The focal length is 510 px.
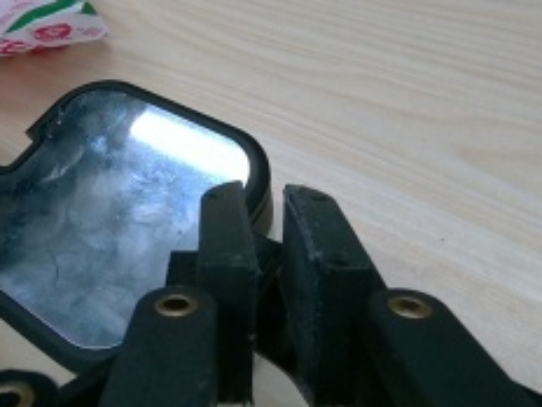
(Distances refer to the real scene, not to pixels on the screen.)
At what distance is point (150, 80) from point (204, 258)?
22.7 centimetres

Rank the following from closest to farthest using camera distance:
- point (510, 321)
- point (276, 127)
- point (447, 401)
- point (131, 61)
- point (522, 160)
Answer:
point (447, 401) < point (510, 321) < point (522, 160) < point (276, 127) < point (131, 61)

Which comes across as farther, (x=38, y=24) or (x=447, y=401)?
(x=38, y=24)

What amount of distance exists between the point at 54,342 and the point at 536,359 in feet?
0.52

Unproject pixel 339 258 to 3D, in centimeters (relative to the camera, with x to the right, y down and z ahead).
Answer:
(1.0, 0.8, 7.8)

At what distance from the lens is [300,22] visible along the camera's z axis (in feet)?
0.97

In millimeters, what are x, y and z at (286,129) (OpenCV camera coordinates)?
(7, -36, 252)

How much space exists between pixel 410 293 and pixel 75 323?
7.5cm

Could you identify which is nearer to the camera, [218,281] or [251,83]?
[218,281]

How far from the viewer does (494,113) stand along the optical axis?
0.25m

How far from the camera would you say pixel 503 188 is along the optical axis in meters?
0.22

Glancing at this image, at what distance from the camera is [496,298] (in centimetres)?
19.8

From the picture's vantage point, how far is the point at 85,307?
4.48 inches

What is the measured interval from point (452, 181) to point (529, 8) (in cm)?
12.6

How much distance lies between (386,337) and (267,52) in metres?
0.24

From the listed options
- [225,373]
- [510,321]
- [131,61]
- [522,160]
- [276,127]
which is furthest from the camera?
[131,61]

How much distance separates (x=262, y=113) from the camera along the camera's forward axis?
259mm

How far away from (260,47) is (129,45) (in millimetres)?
82

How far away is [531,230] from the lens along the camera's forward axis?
212 mm

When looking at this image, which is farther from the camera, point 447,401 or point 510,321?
point 510,321

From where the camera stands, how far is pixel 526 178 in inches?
8.87

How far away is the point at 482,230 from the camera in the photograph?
0.21 meters

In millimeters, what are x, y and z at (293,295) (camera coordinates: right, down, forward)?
(4, 16, 88)
